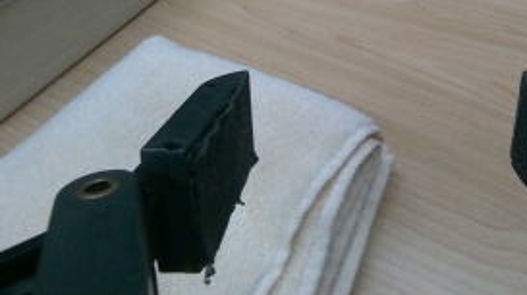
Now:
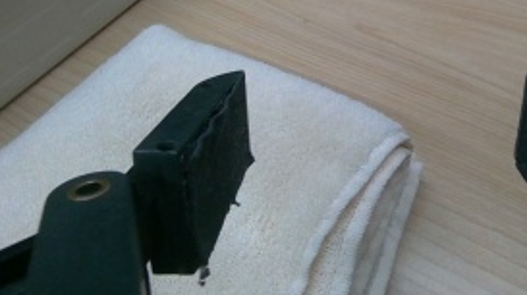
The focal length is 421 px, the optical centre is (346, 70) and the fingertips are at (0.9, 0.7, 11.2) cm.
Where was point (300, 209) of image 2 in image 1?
[283, 191]
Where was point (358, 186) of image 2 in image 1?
[333, 169]
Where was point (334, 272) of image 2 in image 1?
[313, 243]
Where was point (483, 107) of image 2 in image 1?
[451, 107]
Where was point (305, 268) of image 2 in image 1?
[288, 241]
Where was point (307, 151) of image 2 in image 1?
[290, 142]
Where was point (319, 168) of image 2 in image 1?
[300, 156]
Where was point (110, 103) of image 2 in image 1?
[116, 103]
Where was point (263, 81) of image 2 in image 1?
[252, 83]
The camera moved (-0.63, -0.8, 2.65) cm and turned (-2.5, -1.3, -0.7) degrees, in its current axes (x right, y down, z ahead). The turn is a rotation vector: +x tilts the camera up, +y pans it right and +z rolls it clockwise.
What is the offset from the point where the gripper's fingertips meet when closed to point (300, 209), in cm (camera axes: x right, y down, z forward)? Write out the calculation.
Same point in image 1: (283, 191)
Lens distortion: small
With the camera's turn undone = (283, 191) rotated by (2.5, 1.3, 0.7) degrees = (292, 170)
Disparity in y = 170 - 209 = -39 px
Pixels from centre = 170 - 70 = 100 px
Depth = (focal length · move down - pixels from centre · move ahead) / disparity = (421 · (-0.8) - 100 · 2.65) / (-39) = (-336.8 - 265) / (-39) = -601.8 / (-39) = 15.4 cm
Right of the camera = (x - centre x) · depth / focal length = (300 - 346) · 15.4 / 421 = -1.7 cm
Down from the camera = (y - centre y) · depth / focal length = (209 - 70) · 15.4 / 421 = 5.1 cm
From the fingertips = (right, down, depth) - fingertips = (-1.7, 5.1, 15.4) - (0.9, 0.7, 11.2) = (-2.6, 4.4, 4.2) cm
Would closing now pinch that exact spot? no
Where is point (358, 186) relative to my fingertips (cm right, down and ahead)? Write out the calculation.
Same point in image 1: (333, 169)
Lens distortion: small
With the camera's turn undone = (333, 169) rotated by (2.5, 1.3, 0.7) degrees = (342, 150)
Disparity in y = 150 - 186 = -36 px
Pixels from centre = 150 - 70 = 80 px
Depth = (focal length · move down - pixels from centre · move ahead) / disparity = (421 · (-0.8) - 80 · 2.65) / (-36) = (-336.8 - 212) / (-36) = -548.8 / (-36) = 15.2 cm
Right of the camera = (x - centre x) · depth / focal length = (358 - 346) · 15.2 / 421 = 0.4 cm
Down from the camera = (y - centre y) · depth / focal length = (186 - 70) · 15.2 / 421 = 4.2 cm
From the fingertips = (right, down, depth) - fingertips = (0.4, 4.2, 15.2) - (0.9, 0.7, 11.2) = (-0.5, 3.5, 4.0) cm
Would closing now pinch that exact spot? no
